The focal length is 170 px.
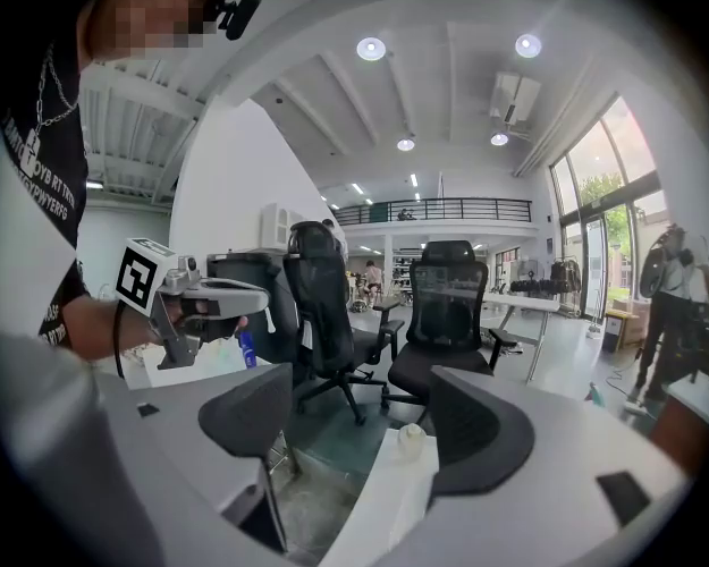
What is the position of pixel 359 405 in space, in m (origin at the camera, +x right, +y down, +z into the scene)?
(0.030, 0.848, 1.042)

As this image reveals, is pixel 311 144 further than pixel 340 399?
Yes

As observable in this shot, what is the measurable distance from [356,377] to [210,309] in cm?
123.2

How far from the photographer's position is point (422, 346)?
1021mm

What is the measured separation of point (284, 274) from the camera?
3.634 ft

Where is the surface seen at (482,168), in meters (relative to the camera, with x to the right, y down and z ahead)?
(4.475, -4.041, 4.461)

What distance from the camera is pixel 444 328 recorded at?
1.024 metres

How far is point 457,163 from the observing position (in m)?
4.826

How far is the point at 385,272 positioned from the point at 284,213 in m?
4.368

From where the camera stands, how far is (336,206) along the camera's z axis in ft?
23.740

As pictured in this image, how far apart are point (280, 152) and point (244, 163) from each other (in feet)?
3.284

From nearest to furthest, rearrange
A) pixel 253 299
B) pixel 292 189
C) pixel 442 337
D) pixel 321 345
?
pixel 253 299, pixel 321 345, pixel 442 337, pixel 292 189

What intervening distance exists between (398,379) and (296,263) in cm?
76.2

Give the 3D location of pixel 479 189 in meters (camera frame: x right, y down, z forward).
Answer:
(4.330, -3.262, 4.719)

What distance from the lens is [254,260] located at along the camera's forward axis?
96.0cm

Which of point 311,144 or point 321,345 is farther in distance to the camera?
point 311,144

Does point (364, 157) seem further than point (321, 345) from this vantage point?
Yes

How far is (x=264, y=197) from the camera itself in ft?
7.548

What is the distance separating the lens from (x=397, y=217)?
240.70 inches

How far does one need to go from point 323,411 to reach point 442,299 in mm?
1081

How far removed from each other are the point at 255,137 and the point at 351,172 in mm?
5104

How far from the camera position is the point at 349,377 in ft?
3.849

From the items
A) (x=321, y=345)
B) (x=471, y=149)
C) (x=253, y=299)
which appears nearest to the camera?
(x=253, y=299)
